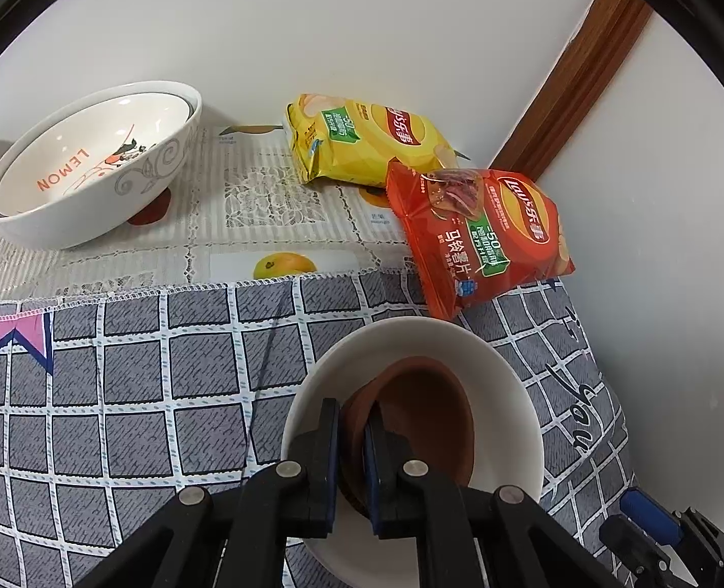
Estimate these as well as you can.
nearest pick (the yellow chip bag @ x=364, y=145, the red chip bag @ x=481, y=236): The red chip bag.
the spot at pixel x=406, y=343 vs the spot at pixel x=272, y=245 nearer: The spot at pixel x=406, y=343.
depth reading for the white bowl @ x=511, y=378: 13.9 cm.
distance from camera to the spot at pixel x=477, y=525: 5.7 cm.
